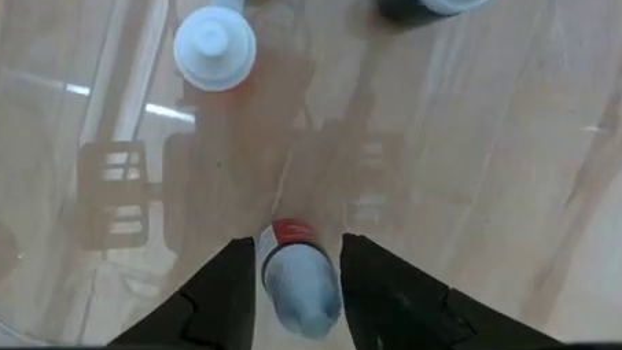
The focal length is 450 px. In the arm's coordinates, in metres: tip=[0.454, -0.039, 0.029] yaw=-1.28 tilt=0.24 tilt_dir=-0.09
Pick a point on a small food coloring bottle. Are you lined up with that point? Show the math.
Small food coloring bottle: at (300, 287)
Spot straight below the gripper: (294, 246)
Error right in the picture ~ -0.003 m
Error up in the picture ~ -0.002 m
Picture right, in the arm's axes = (cos(yaw), sin(yaw)) = (cos(-1.28), sin(-1.28)) = (0.287, -0.958)
Picture up, in the arm's axes = (-sin(yaw), cos(yaw)) = (0.958, 0.287)
Move = error right * picture right + error up * picture up = -0.003 * (0.287, -0.958) + (-0.002) * (0.958, 0.287) = (-0.003, 0.002) m
Goal = tip + move = (0.454, -0.039) + (-0.003, 0.002) = (0.451, -0.037) m
Length of the move = sqrt((-0.003)**2 + 0.002**2) = 0.004 m
Lined up (within 0.02 m)? 0.004 < 0.02, so yes
